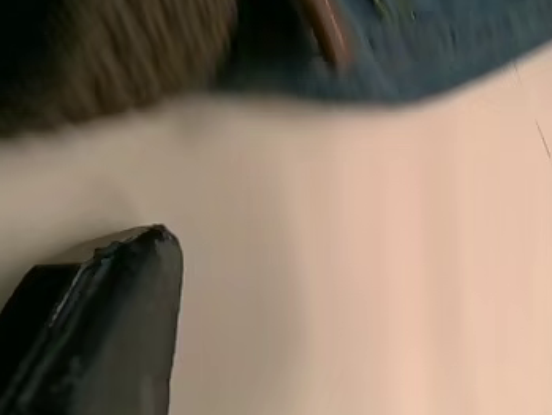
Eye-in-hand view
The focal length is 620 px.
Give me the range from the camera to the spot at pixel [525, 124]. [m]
0.246 meters
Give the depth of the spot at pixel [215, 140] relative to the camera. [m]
0.120 meters
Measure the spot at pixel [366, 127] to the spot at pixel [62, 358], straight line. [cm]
11.5 centimeters
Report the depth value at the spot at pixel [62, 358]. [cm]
6.4 centimeters
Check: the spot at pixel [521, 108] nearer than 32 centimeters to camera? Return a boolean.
true
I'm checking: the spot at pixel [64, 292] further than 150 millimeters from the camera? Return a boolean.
false
